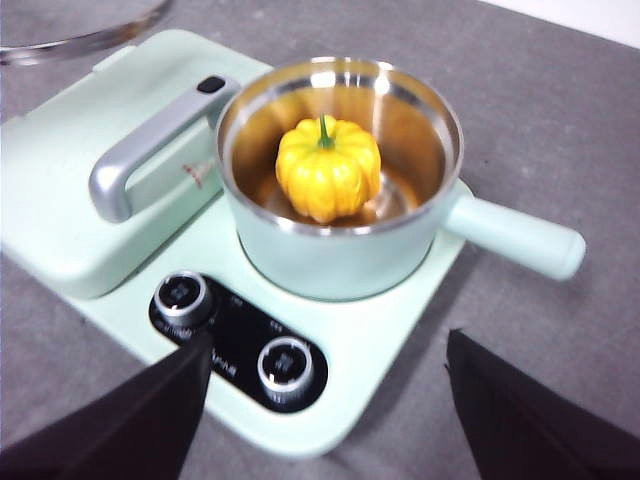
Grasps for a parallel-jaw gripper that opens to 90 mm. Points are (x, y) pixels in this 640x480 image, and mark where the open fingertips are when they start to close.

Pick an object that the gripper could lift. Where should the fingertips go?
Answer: [[174, 266], [202, 345]]

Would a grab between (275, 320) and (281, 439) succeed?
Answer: No

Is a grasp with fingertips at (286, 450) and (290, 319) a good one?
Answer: No

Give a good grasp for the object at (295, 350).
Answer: [[238, 379], [332, 357]]

